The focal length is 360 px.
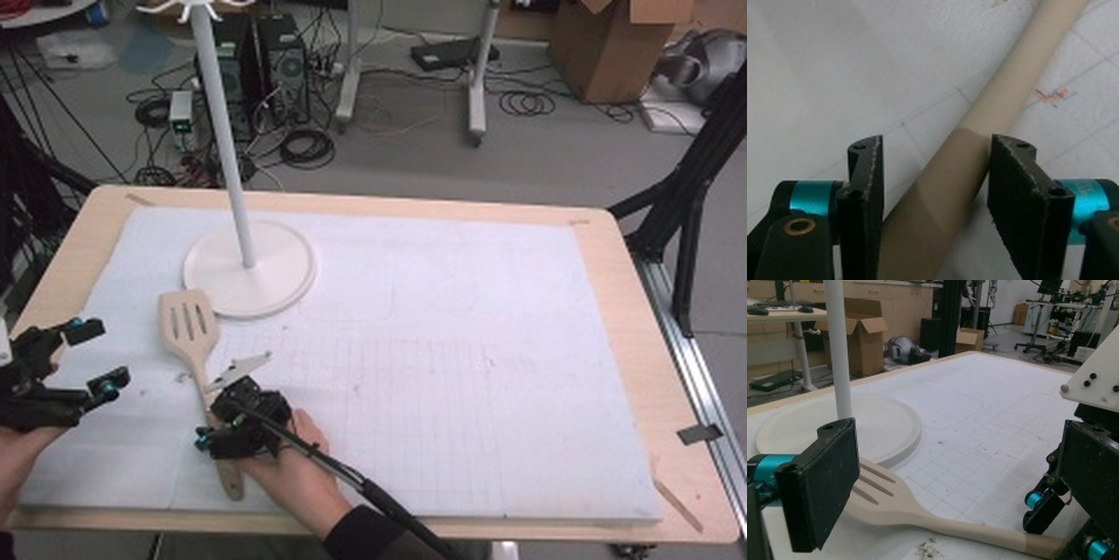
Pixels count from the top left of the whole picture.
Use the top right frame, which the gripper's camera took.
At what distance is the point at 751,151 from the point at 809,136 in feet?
0.080

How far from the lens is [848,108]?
13.6 centimetres

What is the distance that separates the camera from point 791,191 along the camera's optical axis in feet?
0.245

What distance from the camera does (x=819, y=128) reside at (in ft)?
0.437

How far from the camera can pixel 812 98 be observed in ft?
0.461

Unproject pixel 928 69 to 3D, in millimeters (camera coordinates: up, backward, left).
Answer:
(27, -139, 2)

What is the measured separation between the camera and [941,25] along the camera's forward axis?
14.8cm

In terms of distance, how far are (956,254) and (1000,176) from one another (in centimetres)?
3.2

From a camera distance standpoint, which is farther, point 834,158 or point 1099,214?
point 834,158

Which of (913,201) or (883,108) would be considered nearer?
(913,201)

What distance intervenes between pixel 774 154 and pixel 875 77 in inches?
1.92

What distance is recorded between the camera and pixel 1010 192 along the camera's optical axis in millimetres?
81

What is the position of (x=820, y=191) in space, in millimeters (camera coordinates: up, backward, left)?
(-11, -75, 24)

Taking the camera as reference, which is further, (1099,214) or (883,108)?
(883,108)

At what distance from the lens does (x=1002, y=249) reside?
0.343 ft

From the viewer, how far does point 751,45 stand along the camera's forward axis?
0.526ft
